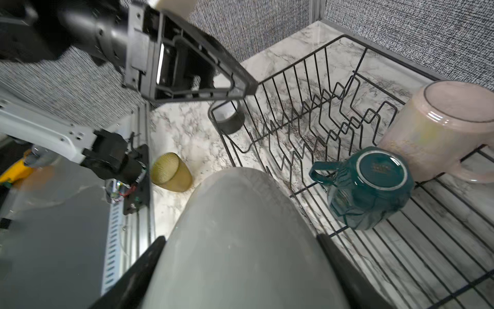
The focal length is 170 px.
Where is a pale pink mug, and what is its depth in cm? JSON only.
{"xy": [433, 128], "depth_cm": 21.1}
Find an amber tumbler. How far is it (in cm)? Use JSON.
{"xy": [171, 172], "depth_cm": 39.1}
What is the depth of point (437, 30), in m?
0.377
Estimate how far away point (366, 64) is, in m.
0.488
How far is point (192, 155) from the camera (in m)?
0.493
